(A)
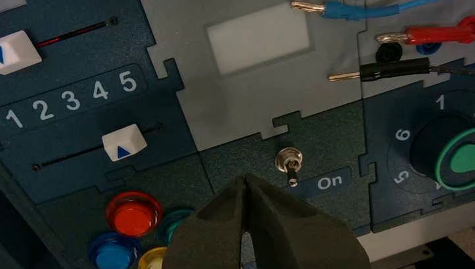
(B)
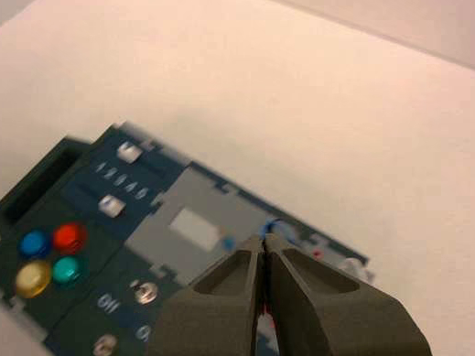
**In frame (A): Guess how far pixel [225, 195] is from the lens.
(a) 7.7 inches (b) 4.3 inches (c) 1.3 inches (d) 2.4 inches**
b

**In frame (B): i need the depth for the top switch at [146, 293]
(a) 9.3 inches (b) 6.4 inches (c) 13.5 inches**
c

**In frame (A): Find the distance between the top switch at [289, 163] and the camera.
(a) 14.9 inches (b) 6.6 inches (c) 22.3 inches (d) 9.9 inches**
b

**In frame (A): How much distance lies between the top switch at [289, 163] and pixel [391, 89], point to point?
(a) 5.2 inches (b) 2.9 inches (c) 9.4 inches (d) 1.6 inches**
b

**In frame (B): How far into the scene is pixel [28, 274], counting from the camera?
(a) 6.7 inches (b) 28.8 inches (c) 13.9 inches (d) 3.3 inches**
c

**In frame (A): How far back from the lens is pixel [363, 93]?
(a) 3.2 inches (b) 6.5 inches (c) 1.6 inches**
b

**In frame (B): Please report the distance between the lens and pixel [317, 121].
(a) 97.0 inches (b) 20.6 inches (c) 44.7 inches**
b

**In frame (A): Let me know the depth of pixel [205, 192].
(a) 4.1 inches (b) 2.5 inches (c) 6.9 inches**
c

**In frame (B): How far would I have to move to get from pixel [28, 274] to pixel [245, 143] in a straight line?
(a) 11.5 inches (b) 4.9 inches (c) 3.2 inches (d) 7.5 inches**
a

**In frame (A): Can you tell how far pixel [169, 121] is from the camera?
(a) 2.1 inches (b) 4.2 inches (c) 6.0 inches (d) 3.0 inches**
c

